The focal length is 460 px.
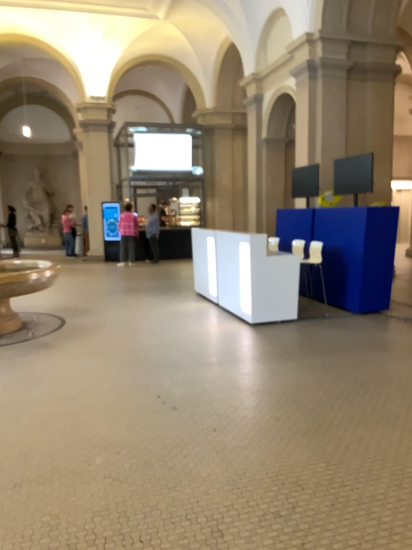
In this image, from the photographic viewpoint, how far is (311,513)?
2.20 metres

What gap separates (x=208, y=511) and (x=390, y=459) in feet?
3.71

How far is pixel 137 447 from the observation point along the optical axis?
2877 millimetres

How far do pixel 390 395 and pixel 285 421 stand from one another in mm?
956

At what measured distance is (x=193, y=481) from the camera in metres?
2.49

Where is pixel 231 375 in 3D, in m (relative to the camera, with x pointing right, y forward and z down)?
(0.22, 4.07, 0.90)

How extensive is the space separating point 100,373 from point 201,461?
69.7 inches

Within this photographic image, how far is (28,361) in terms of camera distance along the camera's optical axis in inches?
181

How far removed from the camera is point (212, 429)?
10.1 feet

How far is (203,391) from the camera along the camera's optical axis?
3.74 meters

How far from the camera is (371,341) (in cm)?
488

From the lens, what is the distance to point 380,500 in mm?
2301

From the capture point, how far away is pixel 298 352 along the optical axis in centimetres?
466

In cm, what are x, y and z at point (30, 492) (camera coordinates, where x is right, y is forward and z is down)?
(-93, 244, 115)

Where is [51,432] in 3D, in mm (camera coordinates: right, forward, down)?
(-1042, 3105, 1062)

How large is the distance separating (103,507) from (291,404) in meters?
1.64
